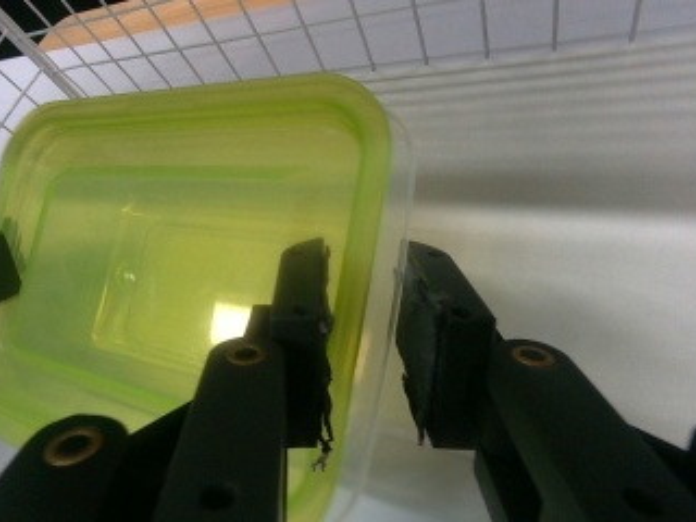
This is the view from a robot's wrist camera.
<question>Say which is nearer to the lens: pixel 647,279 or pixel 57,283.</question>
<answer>Pixel 647,279</answer>
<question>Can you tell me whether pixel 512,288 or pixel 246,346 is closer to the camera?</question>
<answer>Pixel 246,346</answer>
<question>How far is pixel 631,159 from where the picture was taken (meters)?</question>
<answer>Approximately 0.159 meters</answer>
